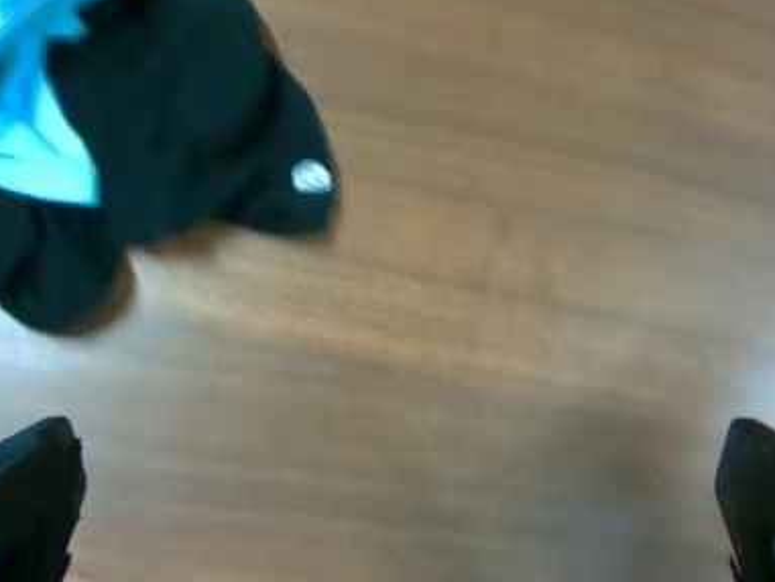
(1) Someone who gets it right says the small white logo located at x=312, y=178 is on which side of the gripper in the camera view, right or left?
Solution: left
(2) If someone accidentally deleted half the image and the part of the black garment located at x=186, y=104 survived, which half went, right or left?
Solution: right
